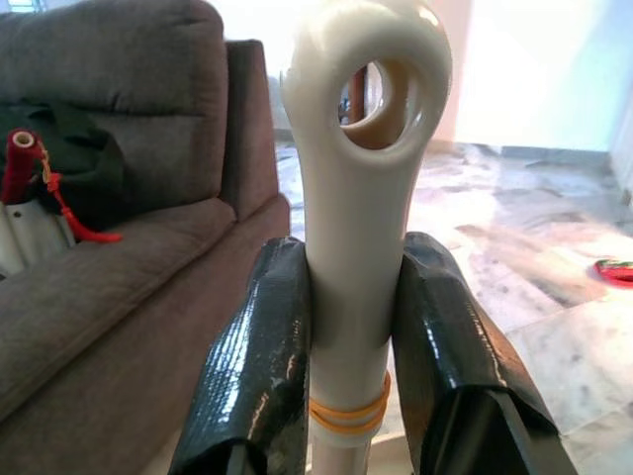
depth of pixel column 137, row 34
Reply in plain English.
0.783 metres from the camera.
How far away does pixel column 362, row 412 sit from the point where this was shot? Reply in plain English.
The depth is 0.103 metres.
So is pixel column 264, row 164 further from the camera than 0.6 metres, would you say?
yes
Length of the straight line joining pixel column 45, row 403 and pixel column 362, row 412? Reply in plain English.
Best guess: 0.571 metres.
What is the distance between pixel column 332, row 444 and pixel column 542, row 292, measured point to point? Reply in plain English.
Somewhere around 1.489 metres.
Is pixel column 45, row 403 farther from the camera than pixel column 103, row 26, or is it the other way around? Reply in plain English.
Pixel column 103, row 26.
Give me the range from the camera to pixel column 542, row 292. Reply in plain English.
The camera is 1.376 metres from pixel column 542, row 292.
